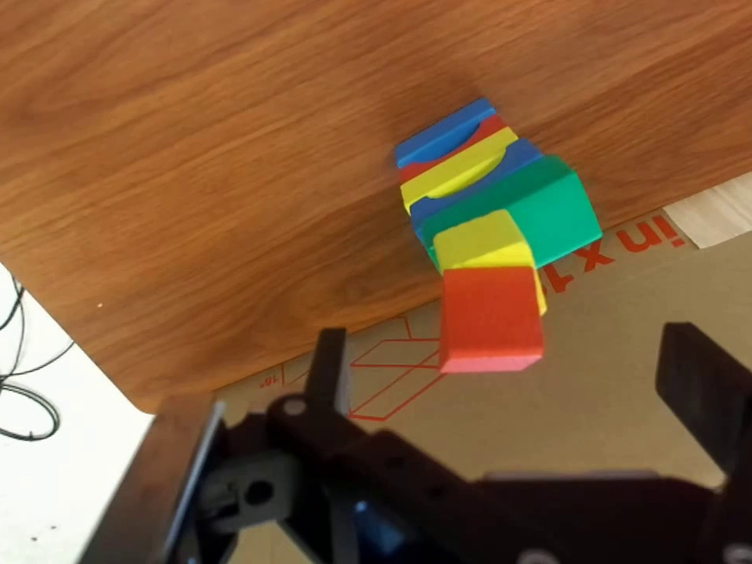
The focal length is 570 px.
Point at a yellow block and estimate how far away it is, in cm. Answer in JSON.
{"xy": [469, 165], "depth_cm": 27.1}
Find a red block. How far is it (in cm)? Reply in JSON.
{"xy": [490, 318], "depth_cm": 17.9}
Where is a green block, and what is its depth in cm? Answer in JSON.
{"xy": [543, 198], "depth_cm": 20.9}
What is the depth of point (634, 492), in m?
0.09
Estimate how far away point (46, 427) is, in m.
1.38
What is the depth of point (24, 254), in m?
0.36
